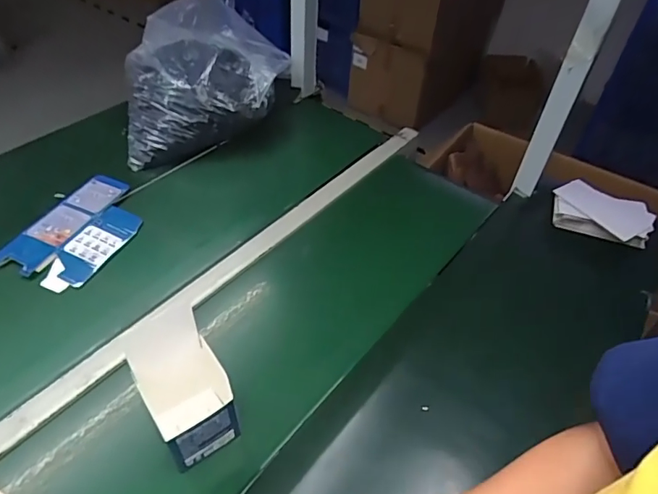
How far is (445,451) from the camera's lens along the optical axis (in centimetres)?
61.1

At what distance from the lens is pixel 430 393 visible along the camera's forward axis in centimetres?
63.9

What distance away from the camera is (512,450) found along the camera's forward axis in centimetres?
60.7

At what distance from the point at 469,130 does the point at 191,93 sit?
932 mm

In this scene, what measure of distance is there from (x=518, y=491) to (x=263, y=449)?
319mm

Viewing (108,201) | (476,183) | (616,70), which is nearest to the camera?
(108,201)

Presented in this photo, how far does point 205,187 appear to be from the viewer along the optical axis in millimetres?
975

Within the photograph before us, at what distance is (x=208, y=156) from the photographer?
0.98 meters

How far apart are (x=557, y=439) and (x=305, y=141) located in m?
0.82

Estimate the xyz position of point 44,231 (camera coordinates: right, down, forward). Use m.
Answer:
(-0.467, -0.026, 0.783)

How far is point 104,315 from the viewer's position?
75.3 centimetres

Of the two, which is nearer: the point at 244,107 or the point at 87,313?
the point at 87,313

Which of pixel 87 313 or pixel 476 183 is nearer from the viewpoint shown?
pixel 87 313

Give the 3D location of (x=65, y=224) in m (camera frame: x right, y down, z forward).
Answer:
(-0.440, -0.038, 0.796)

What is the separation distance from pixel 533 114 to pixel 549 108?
1.64 m

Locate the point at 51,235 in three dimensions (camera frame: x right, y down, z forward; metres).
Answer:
(-0.454, -0.020, 0.779)

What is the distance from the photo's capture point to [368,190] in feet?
3.20

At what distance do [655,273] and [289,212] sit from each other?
63.6 cm

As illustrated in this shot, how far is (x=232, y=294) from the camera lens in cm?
75.1

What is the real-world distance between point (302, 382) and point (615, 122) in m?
1.71

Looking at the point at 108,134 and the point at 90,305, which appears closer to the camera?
the point at 90,305

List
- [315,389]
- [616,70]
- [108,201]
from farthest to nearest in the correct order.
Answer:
1. [616,70]
2. [108,201]
3. [315,389]

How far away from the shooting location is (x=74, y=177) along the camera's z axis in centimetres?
104.8
